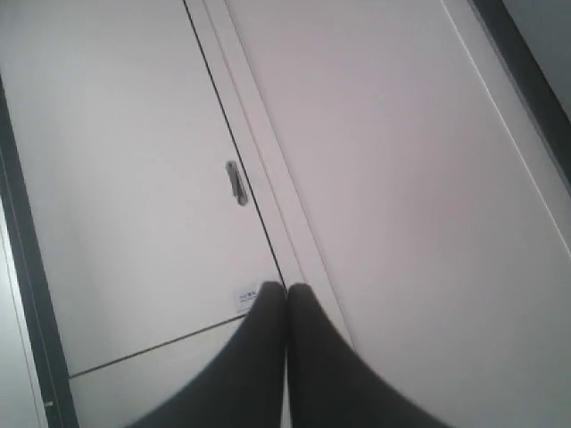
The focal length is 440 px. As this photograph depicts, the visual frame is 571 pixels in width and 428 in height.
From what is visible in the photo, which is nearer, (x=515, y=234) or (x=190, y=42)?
(x=515, y=234)

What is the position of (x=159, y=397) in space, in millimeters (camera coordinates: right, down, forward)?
(-216, 348, 770)

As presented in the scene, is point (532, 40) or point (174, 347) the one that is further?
point (532, 40)

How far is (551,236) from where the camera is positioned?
795 millimetres

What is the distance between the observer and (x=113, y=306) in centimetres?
80.1

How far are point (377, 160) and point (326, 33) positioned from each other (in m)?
0.27

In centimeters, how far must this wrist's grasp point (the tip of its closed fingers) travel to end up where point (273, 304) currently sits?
2.0

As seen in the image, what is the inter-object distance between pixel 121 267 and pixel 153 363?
18.1 centimetres

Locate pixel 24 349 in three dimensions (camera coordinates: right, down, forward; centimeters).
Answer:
(-43.1, 25.3, 73.7)

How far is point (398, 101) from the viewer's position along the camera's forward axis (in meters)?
0.83

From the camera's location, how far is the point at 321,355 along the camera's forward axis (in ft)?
0.27

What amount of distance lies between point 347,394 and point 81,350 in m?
0.84

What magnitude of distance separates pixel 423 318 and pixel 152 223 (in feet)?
1.69

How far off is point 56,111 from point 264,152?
41.8 cm

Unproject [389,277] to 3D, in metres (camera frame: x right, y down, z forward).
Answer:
(0.186, 0.143, 0.778)

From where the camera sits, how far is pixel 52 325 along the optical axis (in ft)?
2.58

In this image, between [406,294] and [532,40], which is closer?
[406,294]

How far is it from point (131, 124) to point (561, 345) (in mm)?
894

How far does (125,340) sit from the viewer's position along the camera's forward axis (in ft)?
2.59

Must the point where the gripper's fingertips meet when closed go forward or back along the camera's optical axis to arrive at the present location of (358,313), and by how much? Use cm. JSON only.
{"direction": "forward", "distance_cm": 65.2}

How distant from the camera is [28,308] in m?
0.77

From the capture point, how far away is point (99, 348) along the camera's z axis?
31.00 inches

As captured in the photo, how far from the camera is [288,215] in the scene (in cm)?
79.6

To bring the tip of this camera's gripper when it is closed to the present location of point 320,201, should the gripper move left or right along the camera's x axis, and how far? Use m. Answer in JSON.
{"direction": "right", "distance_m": 0.068}

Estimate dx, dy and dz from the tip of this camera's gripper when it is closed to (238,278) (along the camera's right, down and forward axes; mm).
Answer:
(-81, 116, 672)
